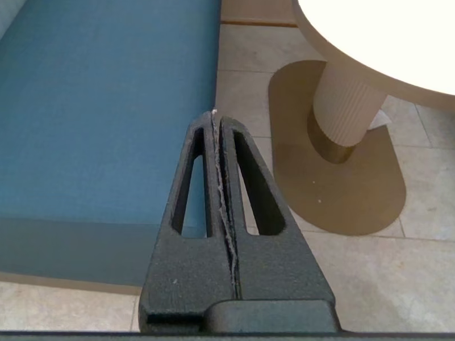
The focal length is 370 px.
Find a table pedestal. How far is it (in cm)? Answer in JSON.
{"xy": [344, 188], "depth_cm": 108.7}
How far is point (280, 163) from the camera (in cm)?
115.0
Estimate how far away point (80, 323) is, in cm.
88.7
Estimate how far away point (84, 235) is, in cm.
58.2
